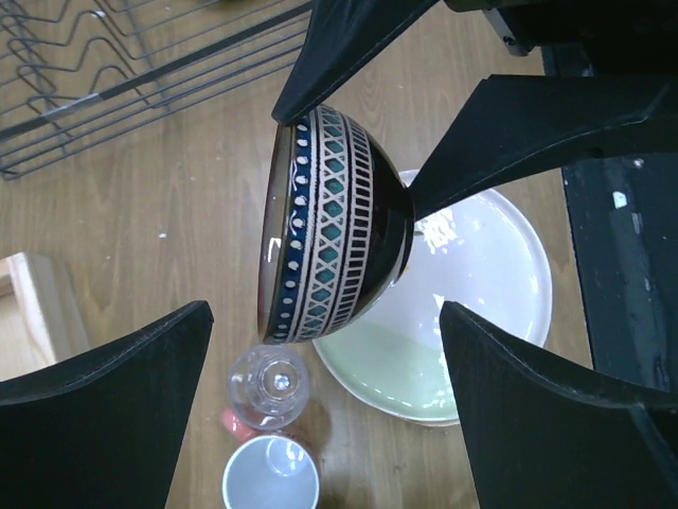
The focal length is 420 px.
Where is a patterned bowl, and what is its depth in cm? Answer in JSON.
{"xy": [340, 211], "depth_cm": 14.6}
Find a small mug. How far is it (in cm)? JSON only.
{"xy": [269, 472], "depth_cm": 36.0}
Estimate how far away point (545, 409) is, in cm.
7.3
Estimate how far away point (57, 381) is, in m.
0.079
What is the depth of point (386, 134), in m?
0.429
